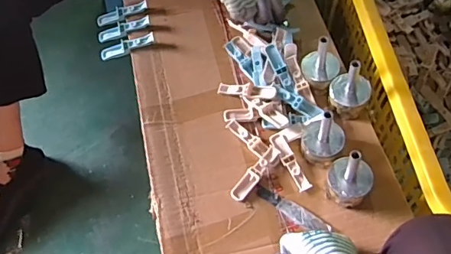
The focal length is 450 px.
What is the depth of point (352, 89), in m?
0.627
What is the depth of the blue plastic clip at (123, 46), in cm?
75.1
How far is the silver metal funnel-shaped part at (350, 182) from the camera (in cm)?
59.1
